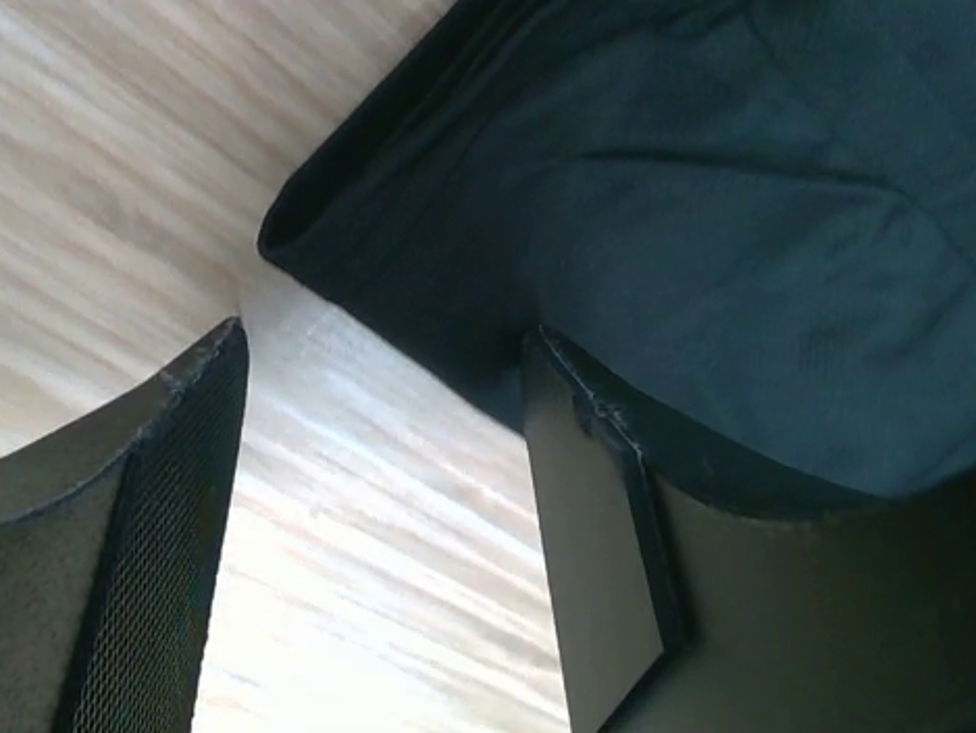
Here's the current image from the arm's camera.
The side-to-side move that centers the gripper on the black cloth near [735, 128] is 66mm right.
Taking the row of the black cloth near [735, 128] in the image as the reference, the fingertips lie below it.
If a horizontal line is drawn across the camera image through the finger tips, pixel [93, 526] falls below it.
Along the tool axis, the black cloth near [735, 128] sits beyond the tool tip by 35mm.
